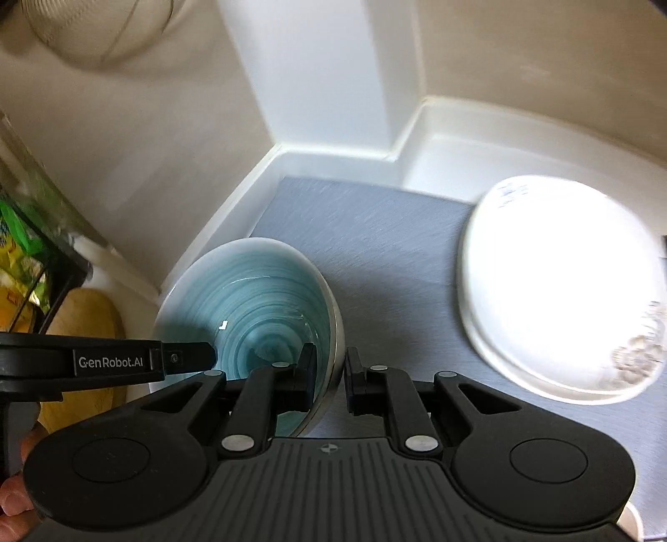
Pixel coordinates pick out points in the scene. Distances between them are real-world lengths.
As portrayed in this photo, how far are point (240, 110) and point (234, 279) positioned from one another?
20.6cm

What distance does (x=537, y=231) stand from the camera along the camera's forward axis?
230mm

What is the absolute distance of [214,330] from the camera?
0.17 m

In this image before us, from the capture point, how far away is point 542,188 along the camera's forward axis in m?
0.23

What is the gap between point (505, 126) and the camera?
0.31 metres

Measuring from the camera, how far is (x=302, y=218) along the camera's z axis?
1.060ft

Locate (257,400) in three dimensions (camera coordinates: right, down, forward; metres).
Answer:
(-0.019, 0.031, 0.073)

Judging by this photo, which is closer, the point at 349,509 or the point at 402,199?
the point at 349,509

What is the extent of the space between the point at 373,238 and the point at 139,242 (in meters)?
0.21

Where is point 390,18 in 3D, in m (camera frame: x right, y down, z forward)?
(0.054, -0.237, 0.207)

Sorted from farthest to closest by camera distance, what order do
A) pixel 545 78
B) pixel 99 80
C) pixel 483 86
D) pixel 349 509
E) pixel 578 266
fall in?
pixel 483 86 → pixel 545 78 → pixel 578 266 → pixel 99 80 → pixel 349 509

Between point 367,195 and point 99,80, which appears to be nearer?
point 99,80

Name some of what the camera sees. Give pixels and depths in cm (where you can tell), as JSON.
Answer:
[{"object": "wire strainer", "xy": [96, 29]}, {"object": "raised ledge", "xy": [333, 158], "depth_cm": 31.5}]

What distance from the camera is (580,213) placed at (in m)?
0.22

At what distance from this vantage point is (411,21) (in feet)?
0.80

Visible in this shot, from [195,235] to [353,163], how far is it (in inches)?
6.91

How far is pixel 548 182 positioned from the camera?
0.23m

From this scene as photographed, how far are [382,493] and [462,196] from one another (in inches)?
12.29
